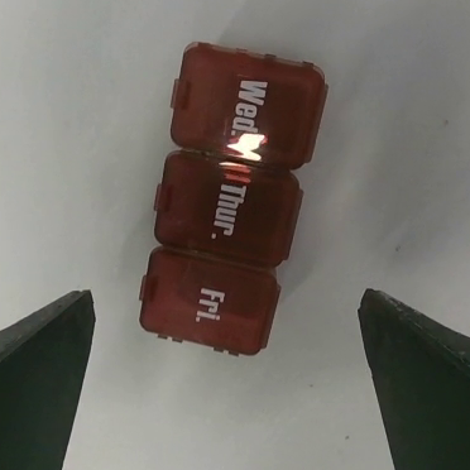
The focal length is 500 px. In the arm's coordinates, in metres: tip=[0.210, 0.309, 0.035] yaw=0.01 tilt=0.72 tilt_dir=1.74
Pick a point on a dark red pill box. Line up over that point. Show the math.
Dark red pill box: pixel (225, 209)
Where the gripper would land: (225, 300)
Error right in the image ≈ 0.000 m
Error up in the image ≈ 0.028 m
Image right, in the arm's axes = (cos(yaw), sin(yaw)) = (cos(0.01), sin(0.01)) = (1.000, 0.010)
Image up, in the arm's axes = (-sin(yaw), cos(yaw)) = (-0.010, 1.000)
Move = error right × image right + error up × image up = 0.000 × (1.000, 0.010) + 0.028 × (-0.010, 1.000) = (0.000, 0.028) m
New position = tip + move = (0.210, 0.309) + (0.000, 0.028) = (0.210, 0.337) m
Length of the move = √(0.000² + 0.028²) = 0.028 m
Lined up already (within 0.02 m)? 0.028 ≥ 0.02, so no
